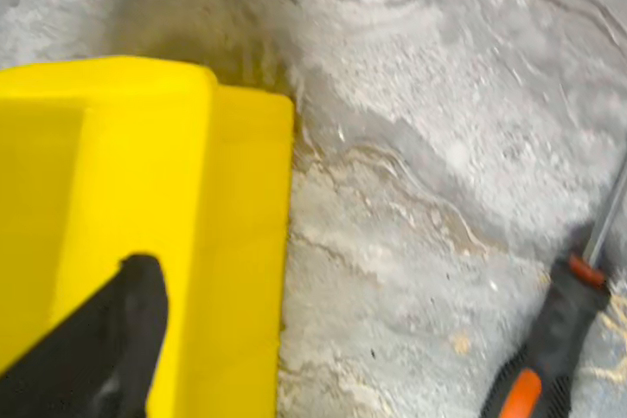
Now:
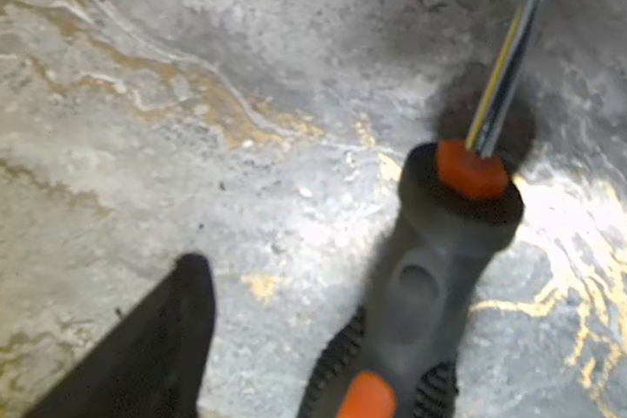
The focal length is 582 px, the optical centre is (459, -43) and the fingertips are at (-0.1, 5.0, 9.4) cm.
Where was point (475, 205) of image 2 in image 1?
[590, 282]
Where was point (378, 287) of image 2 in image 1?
[533, 331]
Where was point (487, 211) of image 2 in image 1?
[596, 286]
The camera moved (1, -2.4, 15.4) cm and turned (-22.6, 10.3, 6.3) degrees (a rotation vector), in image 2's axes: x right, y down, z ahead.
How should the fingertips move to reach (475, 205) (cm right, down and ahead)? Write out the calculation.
Same point in image 1: (590, 282)
Lens distortion: small, but non-square pixels can throw off triangulation
Estimated depth ≈ 10.8 cm
Right of the camera ≈ 0.3 cm
Down from the camera ≈ 4.3 cm
From the fingertips = (right, down, depth) − fingertips = (0.3, 4.3, 10.8) − (-0.1, 5.0, 9.4) = (0.4, -0.7, 1.4) cm
If I closed now, would that point be between the fingertips? no
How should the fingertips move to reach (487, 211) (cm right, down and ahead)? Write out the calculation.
Same point in image 1: (596, 286)
Lens distortion: small, but non-square pixels can throw off triangulation
Estimated depth ≈ 10.7 cm
Right of the camera ≈ 0.5 cm
Down from the camera ≈ 4.4 cm
From the fingertips = (right, down, depth) − fingertips = (0.5, 4.4, 10.7) − (-0.1, 5.0, 9.4) = (0.6, -0.6, 1.3) cm
If I closed now, would that point be between the fingertips? maybe
